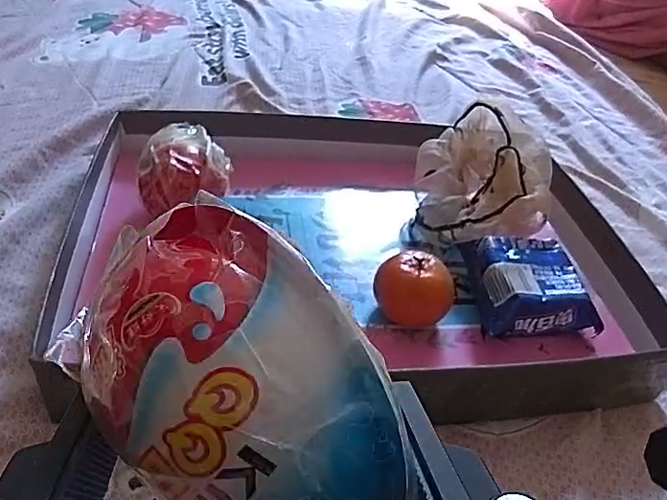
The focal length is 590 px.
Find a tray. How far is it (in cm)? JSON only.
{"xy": [317, 170], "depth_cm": 39.7}
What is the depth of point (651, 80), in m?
0.675
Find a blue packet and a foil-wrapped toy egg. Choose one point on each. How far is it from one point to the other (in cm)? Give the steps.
Blue packet: pixel (530, 291), depth ≈ 26.6 cm
Foil-wrapped toy egg: pixel (232, 381), depth ≈ 8.5 cm
Offset in the image plane ≈ 13.9 cm
Depth offset = 26.6 - 8.5 = 18.1 cm
Total distance = √(offset in the image plane² + depth offset²) = √(13.9² + 18.1²) = 22.8 cm
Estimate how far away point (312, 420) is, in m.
0.084
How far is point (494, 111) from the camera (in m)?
0.349
